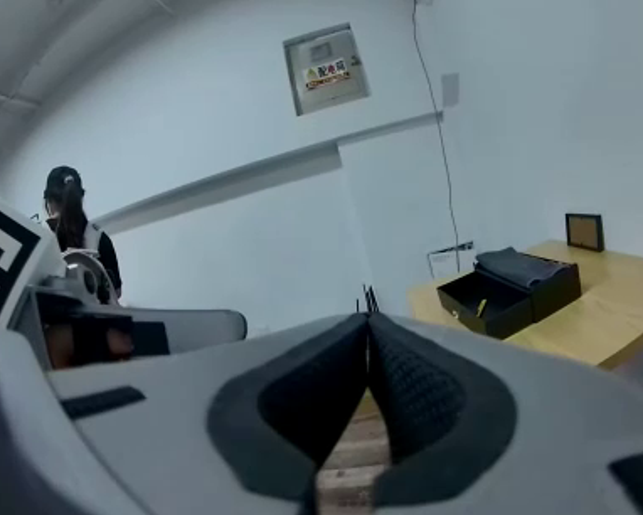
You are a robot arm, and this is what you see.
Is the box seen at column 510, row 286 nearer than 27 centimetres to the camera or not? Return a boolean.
False
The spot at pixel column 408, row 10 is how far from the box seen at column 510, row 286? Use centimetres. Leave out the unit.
170.5
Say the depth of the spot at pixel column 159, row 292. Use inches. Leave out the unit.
77.9
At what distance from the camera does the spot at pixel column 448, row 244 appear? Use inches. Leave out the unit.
53.8
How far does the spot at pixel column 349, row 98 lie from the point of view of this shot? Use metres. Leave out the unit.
1.303
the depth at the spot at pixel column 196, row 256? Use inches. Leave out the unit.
71.8
